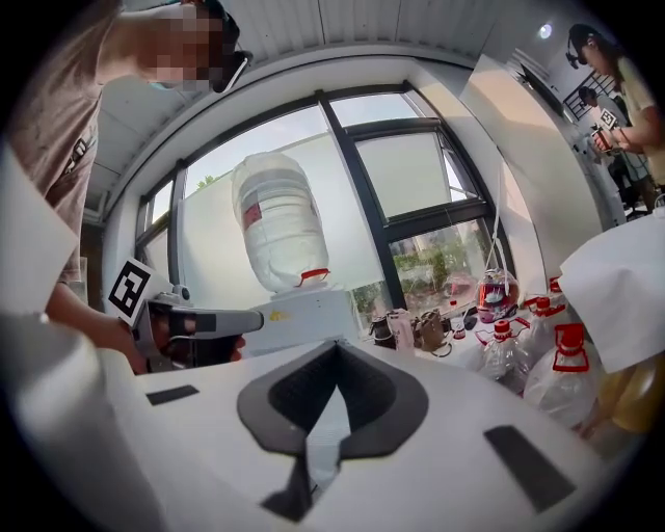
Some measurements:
Operator: I'd like the distance from the camera to the spot at column 239, row 265.
Robot: about 103.0 cm
Operator: Please report the distance between the lens and the spot at column 452, row 320.
Robot: about 63.1 cm
Operator: How far away from the viewer does the spot at column 418, row 281 sit?
Robot: about 105.4 cm
Operator: Is the spot at column 216, row 336 or is the spot at column 277, row 209 the farther one from the camera?
Robot: the spot at column 277, row 209
Operator: Quick one: depth of the spot at column 466, row 280?
Robot: about 100.9 cm
Operator: From the viewpoint of this shot, is the spot at column 296, row 143 under 200 cm away? Return a boolean.
Robot: true
